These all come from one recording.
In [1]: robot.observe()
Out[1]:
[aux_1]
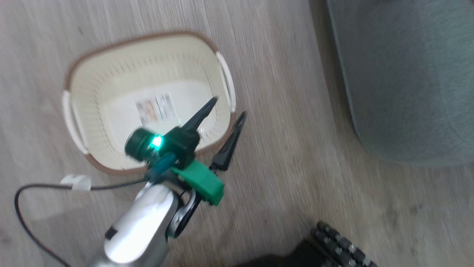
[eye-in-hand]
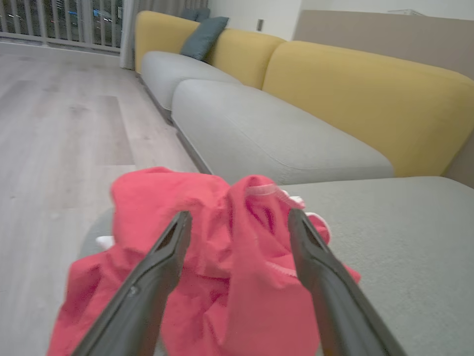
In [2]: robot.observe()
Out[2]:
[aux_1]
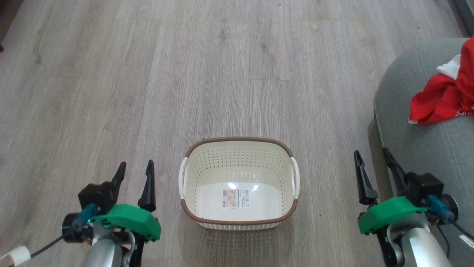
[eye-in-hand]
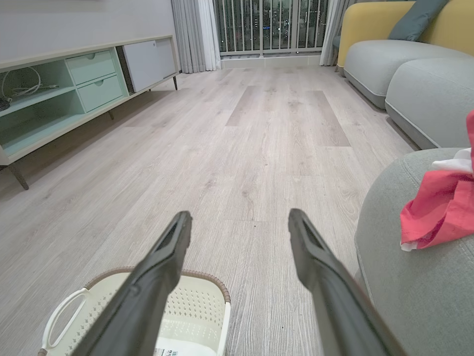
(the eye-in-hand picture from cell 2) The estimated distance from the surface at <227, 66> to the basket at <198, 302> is 404 cm.
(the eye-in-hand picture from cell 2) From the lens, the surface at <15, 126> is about 139 cm away.
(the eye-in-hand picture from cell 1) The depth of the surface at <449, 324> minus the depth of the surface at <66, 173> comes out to -75 cm.
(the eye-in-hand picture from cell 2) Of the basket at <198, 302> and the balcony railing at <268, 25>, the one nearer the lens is the basket.
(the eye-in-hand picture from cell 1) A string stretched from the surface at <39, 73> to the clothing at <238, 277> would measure 309 cm.
